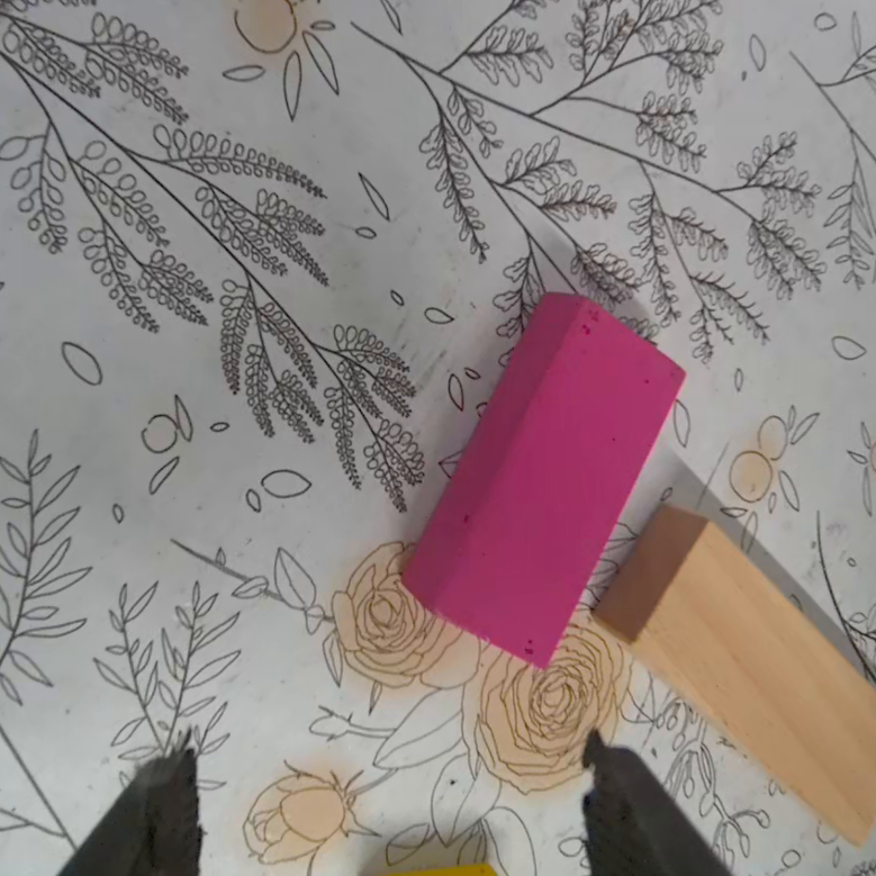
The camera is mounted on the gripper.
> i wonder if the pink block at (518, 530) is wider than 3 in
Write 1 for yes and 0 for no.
0
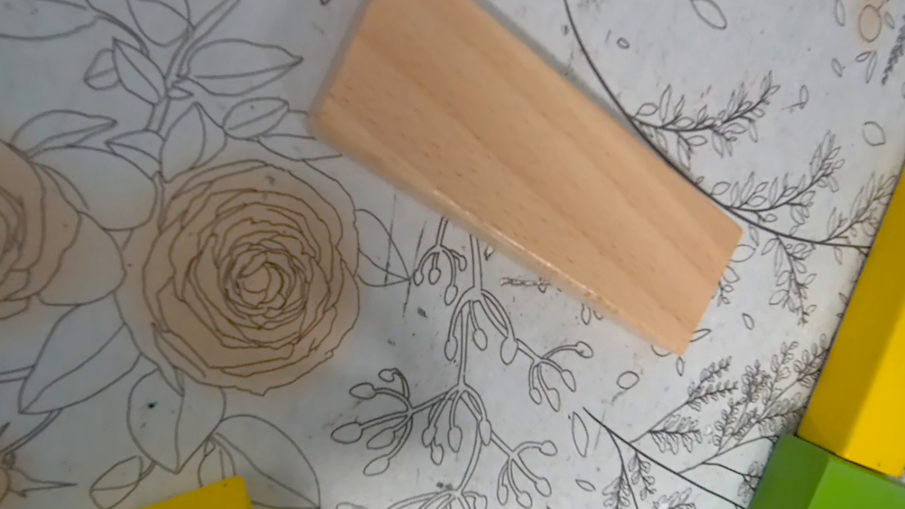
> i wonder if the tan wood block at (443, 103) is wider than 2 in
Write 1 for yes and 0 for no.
0
